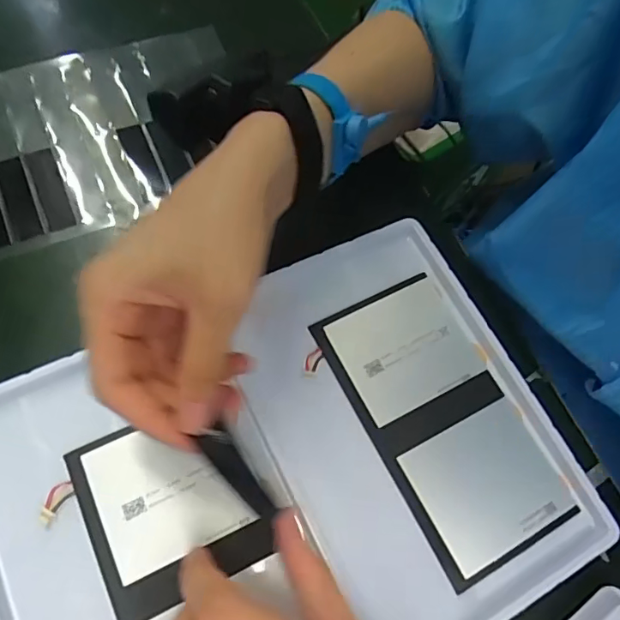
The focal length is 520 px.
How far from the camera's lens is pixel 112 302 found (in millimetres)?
222

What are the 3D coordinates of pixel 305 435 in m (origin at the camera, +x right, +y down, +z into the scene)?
(-0.003, 0.081, 0.333)

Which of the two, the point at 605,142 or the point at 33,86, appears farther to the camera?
the point at 33,86

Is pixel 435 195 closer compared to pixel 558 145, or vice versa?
pixel 558 145

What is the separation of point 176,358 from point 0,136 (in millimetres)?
235

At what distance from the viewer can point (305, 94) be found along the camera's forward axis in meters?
0.268

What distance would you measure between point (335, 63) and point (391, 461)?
0.790 feet

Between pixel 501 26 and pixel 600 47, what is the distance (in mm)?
74

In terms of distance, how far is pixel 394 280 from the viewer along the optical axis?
1.175 ft

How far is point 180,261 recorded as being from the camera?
0.220m

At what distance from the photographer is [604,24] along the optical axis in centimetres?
24.6

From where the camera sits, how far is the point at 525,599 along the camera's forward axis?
0.285m

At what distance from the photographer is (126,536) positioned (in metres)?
0.275

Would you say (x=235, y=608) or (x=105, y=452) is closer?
(x=235, y=608)

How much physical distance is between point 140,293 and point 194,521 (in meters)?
0.135

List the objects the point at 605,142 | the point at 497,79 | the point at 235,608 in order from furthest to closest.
1. the point at 497,79
2. the point at 605,142
3. the point at 235,608

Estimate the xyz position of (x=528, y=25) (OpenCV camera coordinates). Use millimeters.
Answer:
(124, -162, 294)

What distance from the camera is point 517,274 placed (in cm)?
32.8

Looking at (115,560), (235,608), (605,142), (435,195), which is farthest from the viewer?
(435,195)

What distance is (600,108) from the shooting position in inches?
10.82

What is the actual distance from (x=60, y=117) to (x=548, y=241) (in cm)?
34.3

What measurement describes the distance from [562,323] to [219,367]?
0.205m

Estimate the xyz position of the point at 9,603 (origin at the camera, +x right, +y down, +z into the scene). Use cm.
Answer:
(-14.8, 14.5, 25.5)
